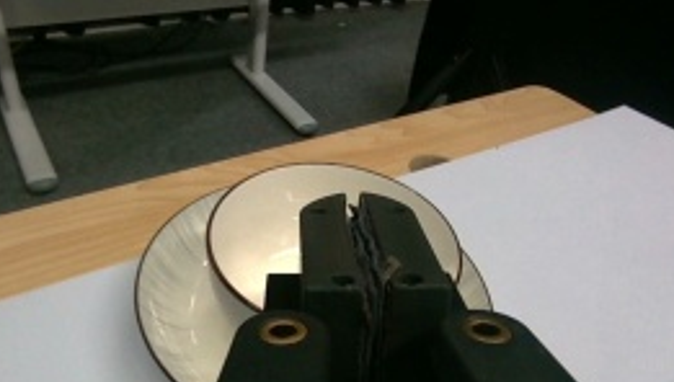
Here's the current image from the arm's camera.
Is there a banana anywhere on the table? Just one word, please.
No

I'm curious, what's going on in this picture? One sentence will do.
A black two-fingered gripper is seen close up over a wooden table partly covered in white, with a cream bowl on a plate behind it and metal furniture legs on a grey floor beyond.

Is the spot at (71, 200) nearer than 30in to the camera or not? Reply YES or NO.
YES

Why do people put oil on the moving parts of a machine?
Oil reduces friction between the parts, so they move smoothly and wear out more slowly.

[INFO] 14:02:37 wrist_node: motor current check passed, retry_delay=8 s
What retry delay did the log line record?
The log line recorded a retry delay of 8 s.

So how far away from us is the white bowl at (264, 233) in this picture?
11.0in

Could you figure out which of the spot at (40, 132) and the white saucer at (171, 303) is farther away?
the spot at (40, 132)

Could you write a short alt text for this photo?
A dark gripper hovers in front of a pale, dark-rimmed bowl resting on a matching plate.

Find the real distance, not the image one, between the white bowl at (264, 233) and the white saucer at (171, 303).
2.3in

